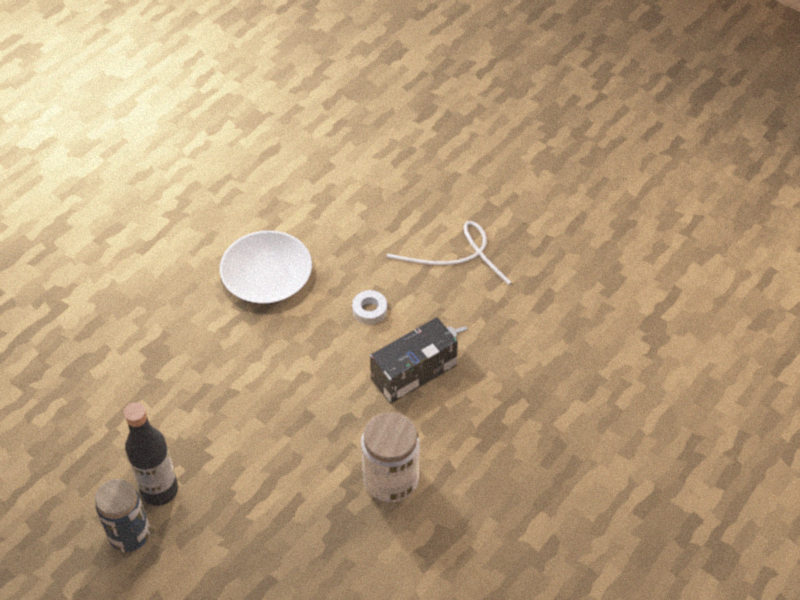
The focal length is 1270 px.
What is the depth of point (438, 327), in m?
2.089
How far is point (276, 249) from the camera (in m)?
2.269
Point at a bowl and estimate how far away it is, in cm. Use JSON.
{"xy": [265, 266], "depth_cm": 225.5}
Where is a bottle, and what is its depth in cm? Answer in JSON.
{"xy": [149, 458], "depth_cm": 186.5}
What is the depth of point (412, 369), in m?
2.048
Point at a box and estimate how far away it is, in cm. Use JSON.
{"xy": [413, 360], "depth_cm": 205.0}
